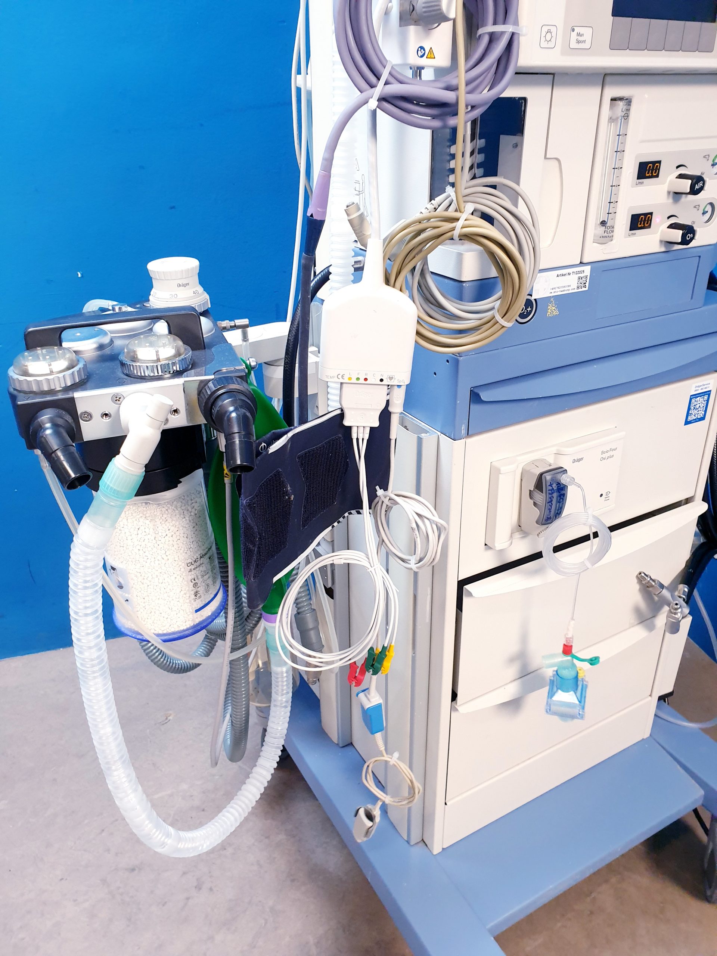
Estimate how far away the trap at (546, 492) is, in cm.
75.5
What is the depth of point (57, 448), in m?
0.490
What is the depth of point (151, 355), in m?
0.542
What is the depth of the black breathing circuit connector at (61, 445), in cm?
51.1
